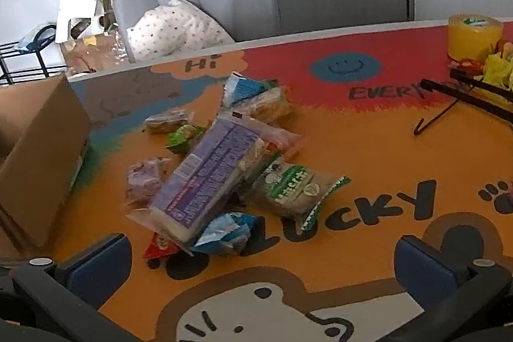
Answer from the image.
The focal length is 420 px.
Question: A card covers exactly one half of the image, right or left. Which half must it be if the yellow tape roll is hidden?
Answer: right

Question: To touch the long purple packet at (206, 177) and then the yellow tape roll, should the gripper travel to the left or right?
Answer: right

Question: If your eyes travel up the frame, which of the green packet at (295, 187) or the yellow tape roll is the final one they meet?
Answer: the yellow tape roll

Question: If I put my fingers on the left side of the long purple packet at (206, 177), from the camera's view, are they between the long purple packet at (206, 177) and the green packet at (295, 187)?
Answer: no

